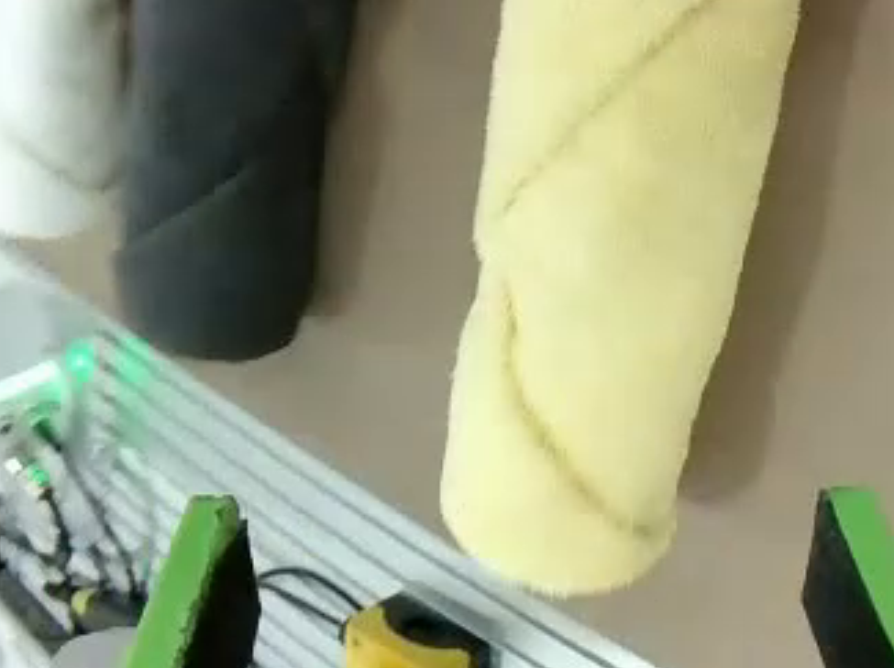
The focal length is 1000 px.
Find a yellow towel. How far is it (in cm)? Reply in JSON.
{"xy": [650, 1], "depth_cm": 23.2}
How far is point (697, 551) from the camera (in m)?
0.334
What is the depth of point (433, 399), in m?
0.390
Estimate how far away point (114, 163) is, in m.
0.466
